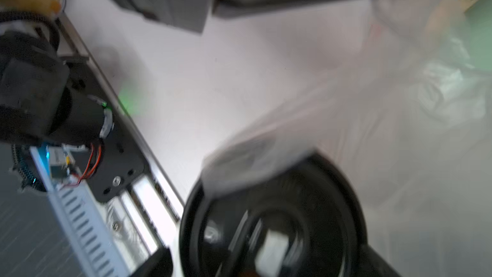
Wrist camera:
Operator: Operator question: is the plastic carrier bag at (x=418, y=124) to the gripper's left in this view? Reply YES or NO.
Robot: NO
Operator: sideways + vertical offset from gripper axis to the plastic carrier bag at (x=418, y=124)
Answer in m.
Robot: right: 0.203 metres, down: 0.029 metres
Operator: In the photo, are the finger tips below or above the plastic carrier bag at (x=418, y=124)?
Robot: below
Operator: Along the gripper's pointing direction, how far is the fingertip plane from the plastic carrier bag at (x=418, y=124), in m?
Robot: 0.202 metres
